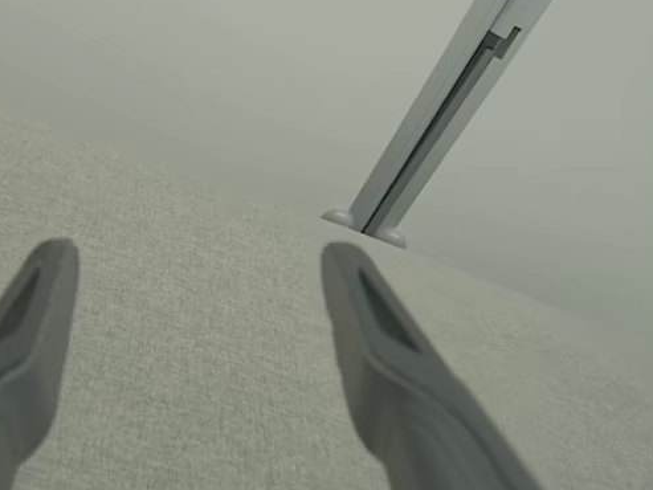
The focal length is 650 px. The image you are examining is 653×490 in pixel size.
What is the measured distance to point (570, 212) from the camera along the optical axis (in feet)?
2.681

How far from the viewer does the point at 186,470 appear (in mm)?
230

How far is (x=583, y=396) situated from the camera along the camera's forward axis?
0.408 meters

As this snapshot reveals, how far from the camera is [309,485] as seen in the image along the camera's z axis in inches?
9.96

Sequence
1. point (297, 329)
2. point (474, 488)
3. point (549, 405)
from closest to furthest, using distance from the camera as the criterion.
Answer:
point (474, 488) → point (297, 329) → point (549, 405)

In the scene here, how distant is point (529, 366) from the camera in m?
0.409

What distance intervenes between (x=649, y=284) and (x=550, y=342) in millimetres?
497

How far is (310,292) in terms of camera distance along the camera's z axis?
36.4 cm

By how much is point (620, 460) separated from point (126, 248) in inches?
11.02

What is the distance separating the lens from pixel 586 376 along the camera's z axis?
43.1cm

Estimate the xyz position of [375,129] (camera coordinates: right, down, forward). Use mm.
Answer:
(53, -129, 737)

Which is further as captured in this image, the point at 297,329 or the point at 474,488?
the point at 297,329

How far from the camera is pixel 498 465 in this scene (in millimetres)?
71

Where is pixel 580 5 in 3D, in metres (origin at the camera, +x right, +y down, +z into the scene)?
(0.252, -0.241, 0.686)

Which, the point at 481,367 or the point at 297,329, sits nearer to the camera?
the point at 297,329

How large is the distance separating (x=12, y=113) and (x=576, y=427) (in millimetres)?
383

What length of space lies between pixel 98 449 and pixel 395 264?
10.61 inches

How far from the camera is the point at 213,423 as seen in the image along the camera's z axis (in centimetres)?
25.4

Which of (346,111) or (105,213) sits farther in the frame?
(346,111)

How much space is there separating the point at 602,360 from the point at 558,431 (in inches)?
4.66

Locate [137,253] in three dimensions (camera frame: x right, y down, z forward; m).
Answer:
(-0.095, 0.005, 0.319)

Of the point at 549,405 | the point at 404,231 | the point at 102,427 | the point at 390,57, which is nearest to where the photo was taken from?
the point at 102,427

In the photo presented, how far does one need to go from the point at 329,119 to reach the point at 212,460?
53.4cm
